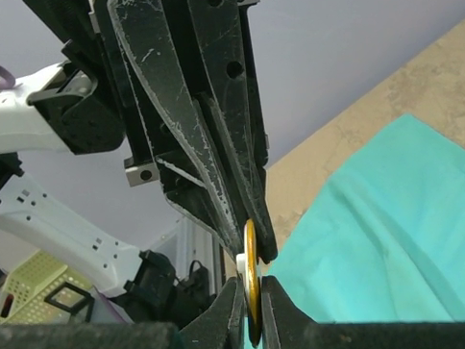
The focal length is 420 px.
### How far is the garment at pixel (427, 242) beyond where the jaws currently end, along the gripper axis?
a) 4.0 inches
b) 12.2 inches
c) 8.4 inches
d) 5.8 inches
c)

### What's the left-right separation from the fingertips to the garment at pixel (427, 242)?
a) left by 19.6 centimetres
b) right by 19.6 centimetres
b)

